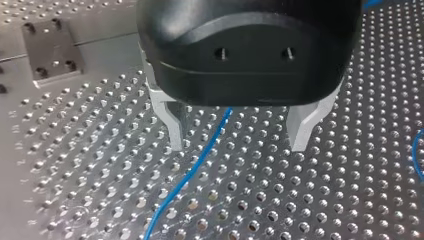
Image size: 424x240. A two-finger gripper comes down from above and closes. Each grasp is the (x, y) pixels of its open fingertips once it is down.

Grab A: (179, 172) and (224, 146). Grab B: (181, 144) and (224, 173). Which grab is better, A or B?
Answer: B

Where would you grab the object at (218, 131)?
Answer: [[196, 145], [219, 158]]

